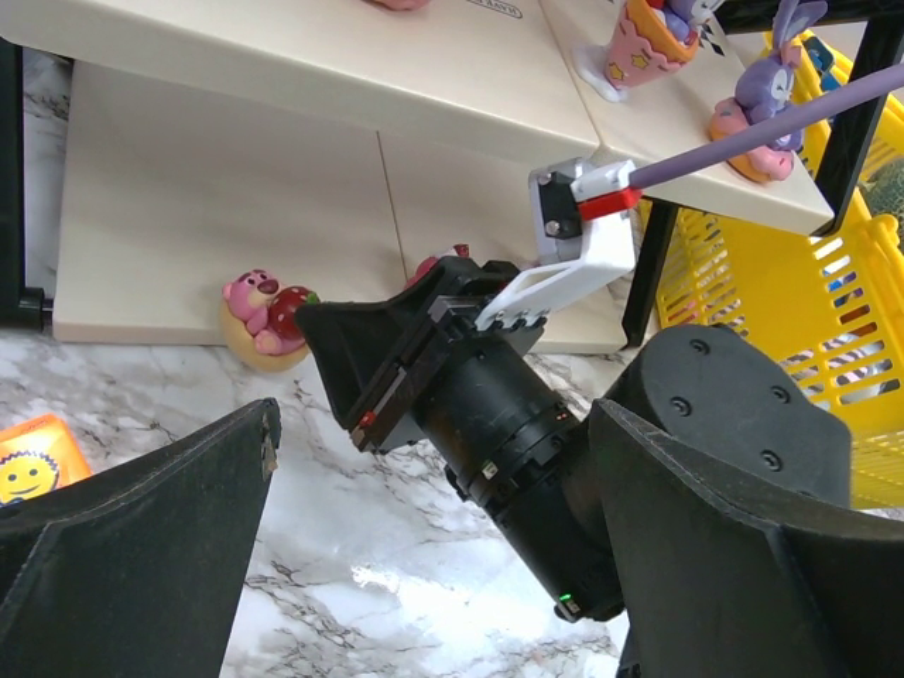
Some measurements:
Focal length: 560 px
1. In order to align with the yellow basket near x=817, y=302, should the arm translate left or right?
Right.
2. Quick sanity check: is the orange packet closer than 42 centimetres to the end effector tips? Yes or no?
Yes.
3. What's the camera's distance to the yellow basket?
44.3 centimetres.
